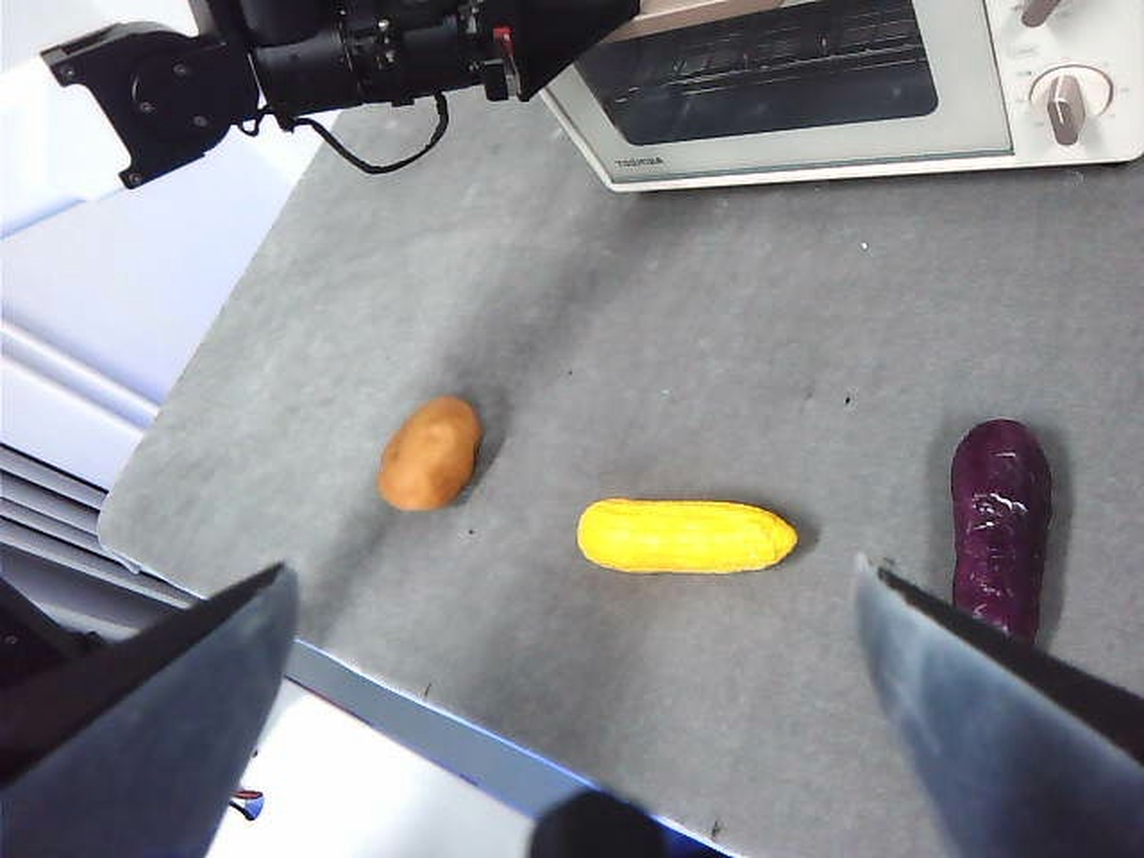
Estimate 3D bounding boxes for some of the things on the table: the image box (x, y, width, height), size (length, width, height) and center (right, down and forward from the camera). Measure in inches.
- yellow corn: [577, 499, 220, 75]; [5.0, 1.4, 1.6]; [2.6, 2.7, 18.4] in
- brown potato: [377, 397, 106, 114]; [3.5, 1.9, 2.0]; [-3.8, 1.0, 23.6] in

